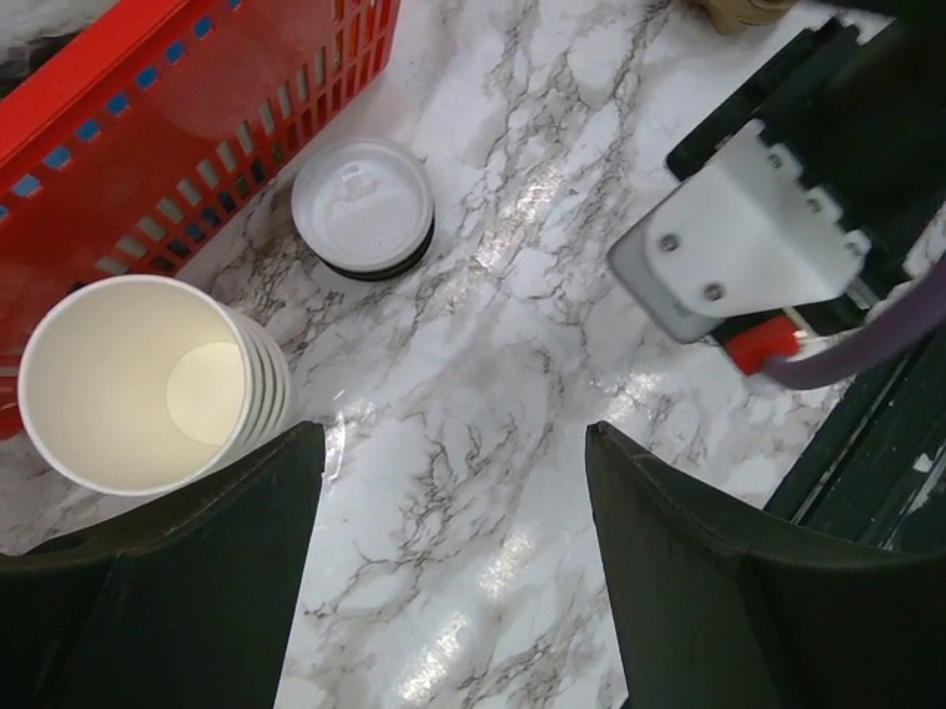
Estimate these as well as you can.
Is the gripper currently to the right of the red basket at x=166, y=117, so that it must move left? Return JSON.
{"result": true}

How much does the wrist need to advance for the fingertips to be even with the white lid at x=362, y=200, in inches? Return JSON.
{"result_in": 10.1}

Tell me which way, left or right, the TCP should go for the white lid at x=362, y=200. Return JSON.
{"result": "left"}

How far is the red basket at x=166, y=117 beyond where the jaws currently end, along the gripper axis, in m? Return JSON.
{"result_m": 0.167}

